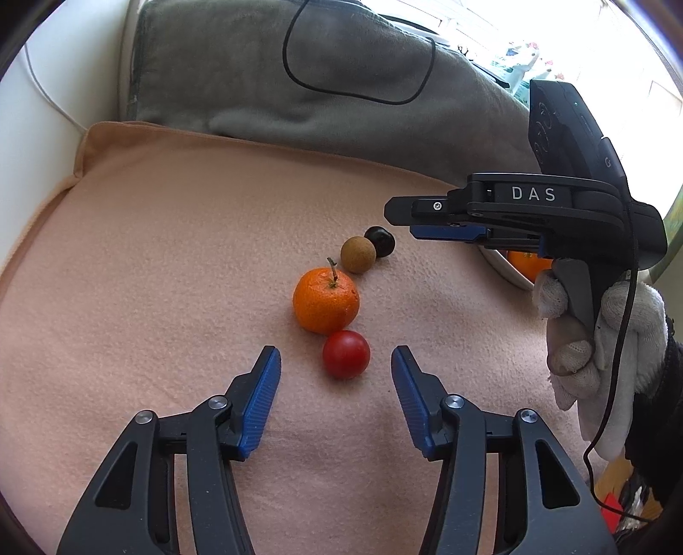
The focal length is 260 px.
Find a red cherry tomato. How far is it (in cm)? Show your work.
Location: (346, 354)
Opposite edges: (346, 330), (346, 380)
Size in the image = 380 - 330 = 50 px
Real size ≈ 2.5 cm
Distance from the camera = focal length * real size / size in the image = 260 * 2.5 / 50 = 13.0 cm
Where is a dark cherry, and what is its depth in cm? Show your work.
Location: (380, 241)
Opposite edges: (372, 226), (389, 254)
Size in the image = sqrt((389 - 372)^2 + (254 - 226)^2) = 33 px
Real size ≈ 2.5 cm
Distance from the camera = focal length * real size / size in the image = 260 * 2.5 / 33 = 19.7 cm
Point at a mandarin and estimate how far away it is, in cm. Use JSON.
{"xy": [325, 301], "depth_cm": 13.2}
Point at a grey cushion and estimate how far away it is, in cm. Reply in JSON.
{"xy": [297, 90], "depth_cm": 21.8}
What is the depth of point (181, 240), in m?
0.156
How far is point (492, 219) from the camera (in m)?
0.109
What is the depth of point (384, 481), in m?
0.097
